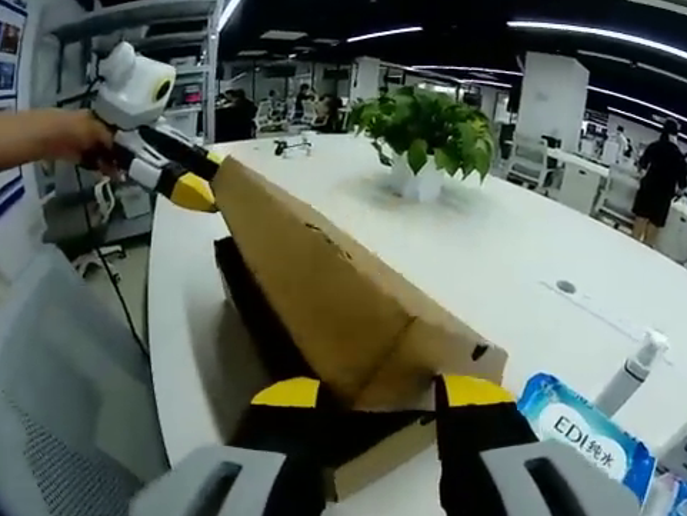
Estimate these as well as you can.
**100 cm — is the point at (x=176, y=39) closer than that to the camera?**
No

**the depth at the point at (x=126, y=195)? Measure in cm.**
207.3 cm

**From the camera's point of view, which is nearer: the point at (x=619, y=93) or the point at (x=166, y=375)?**
The point at (x=166, y=375)

**In three-dimensional space, how far apart are the point at (x=166, y=375) and the point at (x=462, y=213)? Measure in cm.**
68.8 cm

**From this vantage point, how far off is the point at (x=462, y=213)? Measure in cm.**
69.5 cm

**Estimate depth: the point at (x=569, y=343). Measure in cm.**
30.5 cm

**What distance is the point at (x=190, y=286) from the camera at? Measure in cm.**
40.3 cm

